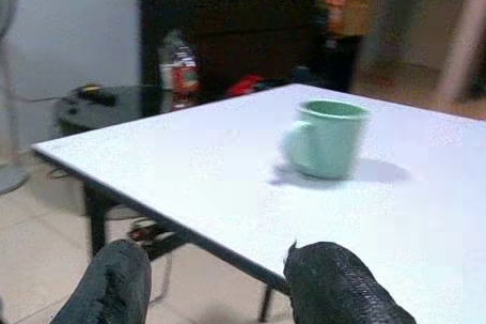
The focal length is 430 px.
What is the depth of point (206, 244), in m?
0.399
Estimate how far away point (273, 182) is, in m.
0.511
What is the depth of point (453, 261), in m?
0.373
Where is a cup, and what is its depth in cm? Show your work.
Location: (320, 141)
Opposite edges: (291, 127), (357, 148)
Span in the image = √((357 − 291)² + (148 − 127)²) = 69 px
Physical span ≈ 8.0 cm
Distance from the camera = focal length × physical span ÷ span in the image = 430 × 8.0 ÷ 69 = 49.9 cm
